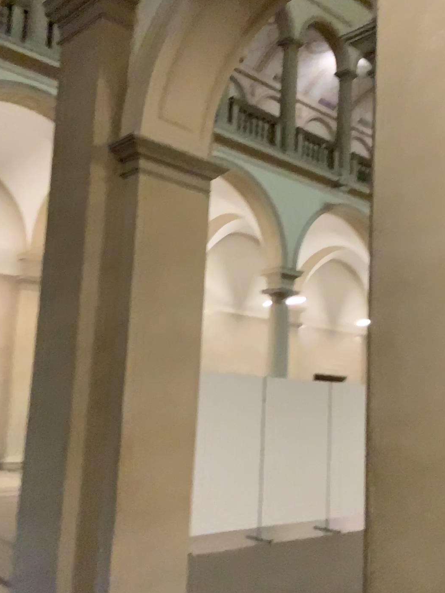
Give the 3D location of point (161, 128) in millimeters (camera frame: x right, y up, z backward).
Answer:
(-380, 1051, -4322)

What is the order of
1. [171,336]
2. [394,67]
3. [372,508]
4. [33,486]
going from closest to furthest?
[372,508] → [394,67] → [33,486] → [171,336]

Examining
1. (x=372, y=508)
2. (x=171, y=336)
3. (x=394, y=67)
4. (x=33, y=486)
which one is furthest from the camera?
(x=171, y=336)

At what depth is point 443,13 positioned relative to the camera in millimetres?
2397

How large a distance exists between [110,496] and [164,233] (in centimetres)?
160

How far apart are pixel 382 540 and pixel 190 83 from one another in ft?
10.2

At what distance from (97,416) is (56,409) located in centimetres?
24

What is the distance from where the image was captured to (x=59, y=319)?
4137 mm

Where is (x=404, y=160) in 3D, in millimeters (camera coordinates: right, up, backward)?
(649, 486, -2430)

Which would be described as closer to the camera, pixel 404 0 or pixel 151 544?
pixel 404 0

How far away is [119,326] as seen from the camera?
4138 mm

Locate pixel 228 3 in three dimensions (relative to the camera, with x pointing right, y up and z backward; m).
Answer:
(0.04, 1.76, -4.15)

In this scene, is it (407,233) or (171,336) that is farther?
(171,336)

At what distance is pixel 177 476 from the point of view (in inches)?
164

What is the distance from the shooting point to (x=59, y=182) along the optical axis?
14.6ft

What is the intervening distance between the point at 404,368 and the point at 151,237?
2309mm

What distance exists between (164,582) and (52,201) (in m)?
2.46

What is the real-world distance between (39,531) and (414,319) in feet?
8.71

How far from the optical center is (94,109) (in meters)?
4.31

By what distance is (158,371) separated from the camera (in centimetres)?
419

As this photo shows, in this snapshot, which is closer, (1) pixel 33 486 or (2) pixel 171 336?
(1) pixel 33 486

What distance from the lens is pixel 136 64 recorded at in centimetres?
428

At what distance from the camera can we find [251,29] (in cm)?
435
